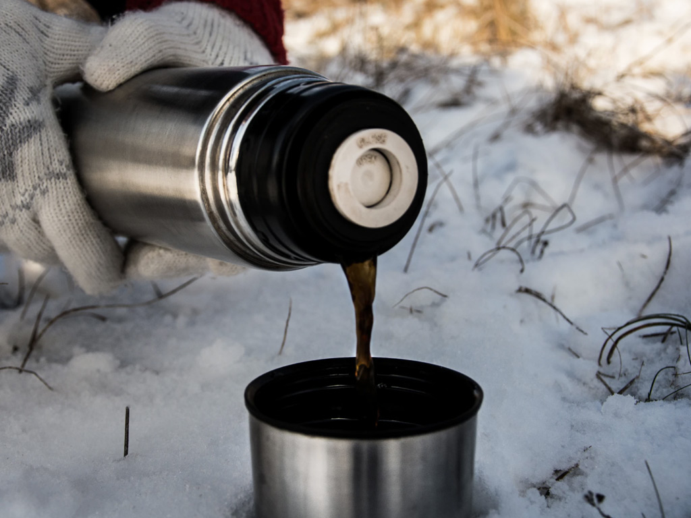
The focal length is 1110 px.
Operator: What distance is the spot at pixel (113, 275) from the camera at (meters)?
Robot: Estimated at 0.484 m.
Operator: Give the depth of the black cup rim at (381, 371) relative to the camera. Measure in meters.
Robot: Looks like 0.381 m.
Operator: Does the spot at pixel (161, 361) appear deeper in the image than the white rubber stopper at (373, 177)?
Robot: yes
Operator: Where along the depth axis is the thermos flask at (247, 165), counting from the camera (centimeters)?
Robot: 34.2 cm.
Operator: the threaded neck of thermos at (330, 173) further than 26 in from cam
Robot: no
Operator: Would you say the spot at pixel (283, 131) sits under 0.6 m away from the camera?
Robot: yes
